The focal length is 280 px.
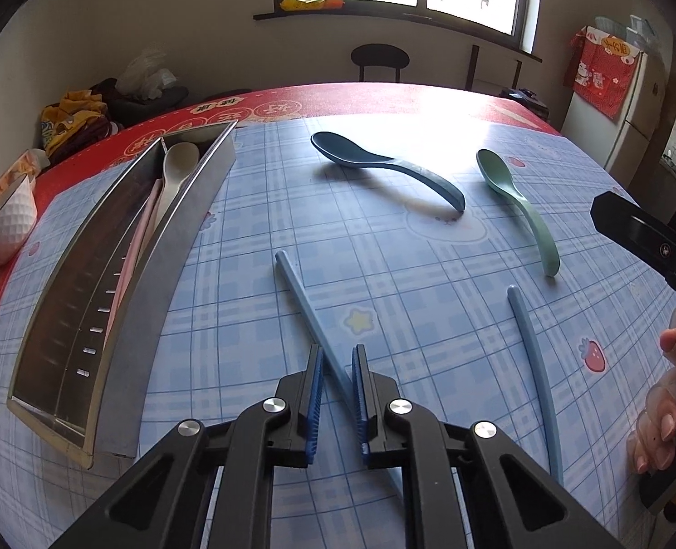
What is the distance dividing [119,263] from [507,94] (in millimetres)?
1511

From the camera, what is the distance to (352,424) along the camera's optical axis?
0.112m

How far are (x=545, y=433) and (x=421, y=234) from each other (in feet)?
0.496

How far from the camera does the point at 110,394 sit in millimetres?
80

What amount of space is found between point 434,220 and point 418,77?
130.8 cm

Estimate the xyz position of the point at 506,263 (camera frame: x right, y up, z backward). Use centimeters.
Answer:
(11.9, 0.8, -17.2)

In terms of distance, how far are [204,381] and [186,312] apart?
0.046 m

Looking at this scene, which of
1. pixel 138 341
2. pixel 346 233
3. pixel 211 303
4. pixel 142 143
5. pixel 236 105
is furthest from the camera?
pixel 236 105

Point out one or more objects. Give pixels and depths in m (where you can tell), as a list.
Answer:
- dark blue spoon [383,165]: 0.215 m
- green spoon [519,203]: 0.190 m
- white bowl [7,219]
- steel utensil tray [110,365]: 0.084 m
- cream spoon [177,165]: 0.218 m
- black stool [378,61]: 0.917 m

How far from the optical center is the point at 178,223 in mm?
152

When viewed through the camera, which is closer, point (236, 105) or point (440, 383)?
point (440, 383)

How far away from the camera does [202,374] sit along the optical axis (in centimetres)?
12.3

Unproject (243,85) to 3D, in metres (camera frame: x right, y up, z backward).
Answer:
(-0.397, 0.809, -0.941)

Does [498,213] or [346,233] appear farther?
[498,213]

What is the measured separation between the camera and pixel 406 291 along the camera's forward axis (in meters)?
0.157

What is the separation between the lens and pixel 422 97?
41.4 centimetres

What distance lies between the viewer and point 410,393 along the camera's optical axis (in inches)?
4.73

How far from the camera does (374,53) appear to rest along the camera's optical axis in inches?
35.13
